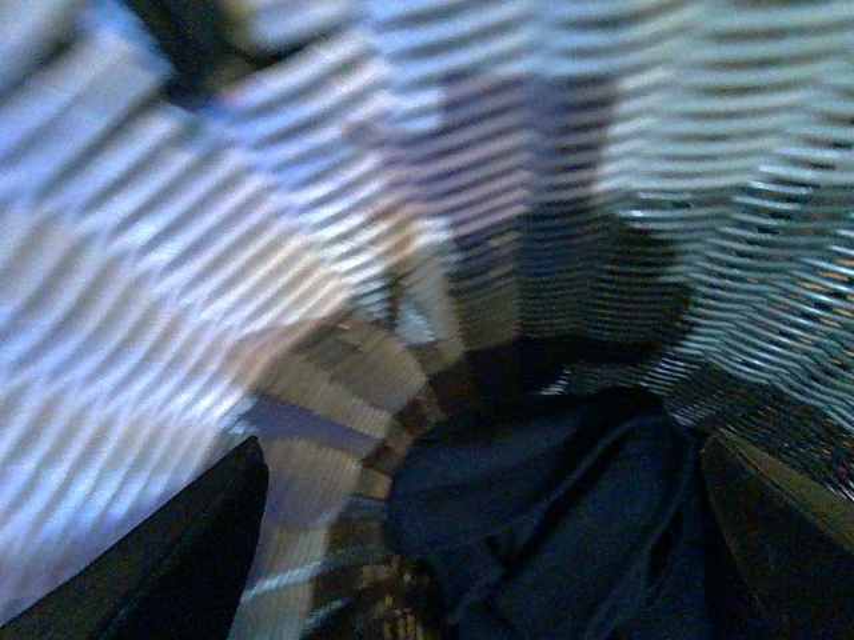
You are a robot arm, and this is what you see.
tool tip to the woven basket located at column 200, row 239	0.088 m.
the clothes located at column 575, row 519 left or right of hand	Right.
the clothes located at column 575, row 519 axial distance ahead of gripper	0.131 m.
Wrist-cam up/down from the gripper axis toward the clothes located at column 575, row 519	Down.
